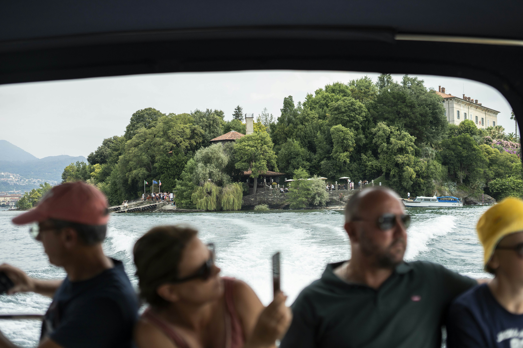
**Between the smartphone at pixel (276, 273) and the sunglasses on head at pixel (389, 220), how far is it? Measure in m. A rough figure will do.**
0.3

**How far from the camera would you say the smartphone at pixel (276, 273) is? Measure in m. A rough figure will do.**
1.3

